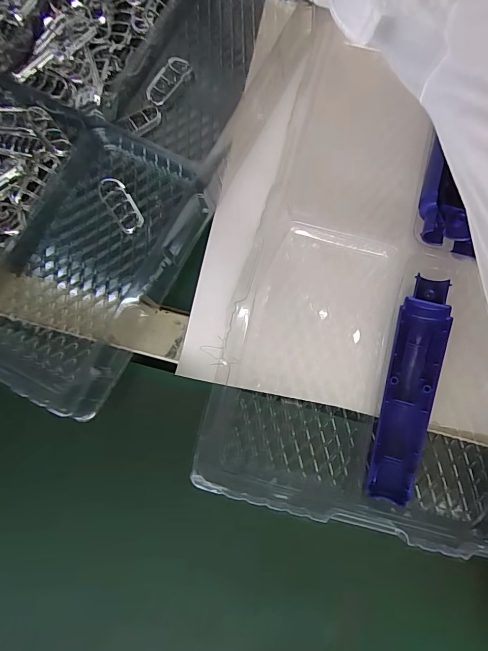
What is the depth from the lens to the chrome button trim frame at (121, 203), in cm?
31.6
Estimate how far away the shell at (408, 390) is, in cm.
28.6
